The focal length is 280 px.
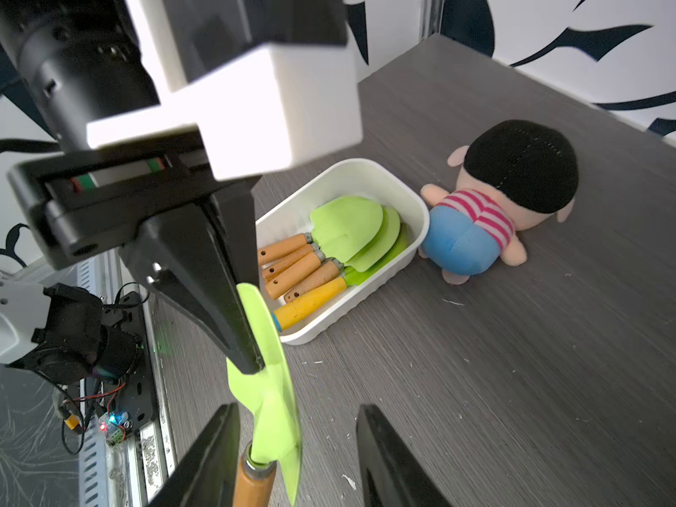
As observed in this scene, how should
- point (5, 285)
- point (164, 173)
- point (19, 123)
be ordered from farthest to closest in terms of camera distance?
point (19, 123), point (5, 285), point (164, 173)

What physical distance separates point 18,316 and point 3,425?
0.305 meters

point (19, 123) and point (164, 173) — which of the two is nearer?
point (164, 173)

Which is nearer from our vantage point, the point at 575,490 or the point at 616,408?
the point at 575,490

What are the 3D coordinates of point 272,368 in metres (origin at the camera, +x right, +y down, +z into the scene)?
(-0.029, 0.046, 0.119)

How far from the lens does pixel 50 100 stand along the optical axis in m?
0.101

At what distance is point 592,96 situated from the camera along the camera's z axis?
478 mm

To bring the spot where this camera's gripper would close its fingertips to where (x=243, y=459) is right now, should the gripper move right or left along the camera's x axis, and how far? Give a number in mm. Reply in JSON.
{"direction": "left", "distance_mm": 32}

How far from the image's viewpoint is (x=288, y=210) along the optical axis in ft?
1.292

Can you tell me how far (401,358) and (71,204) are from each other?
321 millimetres

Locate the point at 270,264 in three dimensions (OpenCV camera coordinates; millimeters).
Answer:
(-98, 15, 395)

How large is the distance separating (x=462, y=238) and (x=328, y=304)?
6.51 inches

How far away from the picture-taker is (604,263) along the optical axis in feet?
1.147

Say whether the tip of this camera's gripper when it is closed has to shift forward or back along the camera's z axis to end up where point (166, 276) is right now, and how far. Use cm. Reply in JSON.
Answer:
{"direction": "forward", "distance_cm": 2.3}

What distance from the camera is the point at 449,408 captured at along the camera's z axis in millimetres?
302

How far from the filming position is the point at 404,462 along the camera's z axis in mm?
67

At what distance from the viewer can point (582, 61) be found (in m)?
0.471

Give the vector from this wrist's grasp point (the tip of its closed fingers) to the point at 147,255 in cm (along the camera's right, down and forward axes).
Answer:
(-6.1, -5.1, 0.5)

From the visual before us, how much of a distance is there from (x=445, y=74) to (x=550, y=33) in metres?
0.149

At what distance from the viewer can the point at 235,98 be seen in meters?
0.052

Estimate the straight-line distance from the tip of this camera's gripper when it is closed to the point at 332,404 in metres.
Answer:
0.250

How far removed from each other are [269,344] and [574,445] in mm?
309

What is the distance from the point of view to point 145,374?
0.359 meters

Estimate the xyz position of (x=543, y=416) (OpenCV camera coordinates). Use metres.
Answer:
(0.190, 0.142, 0.289)

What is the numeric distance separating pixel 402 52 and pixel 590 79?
0.352 metres

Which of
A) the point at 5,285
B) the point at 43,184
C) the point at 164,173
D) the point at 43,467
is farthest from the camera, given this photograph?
the point at 43,467
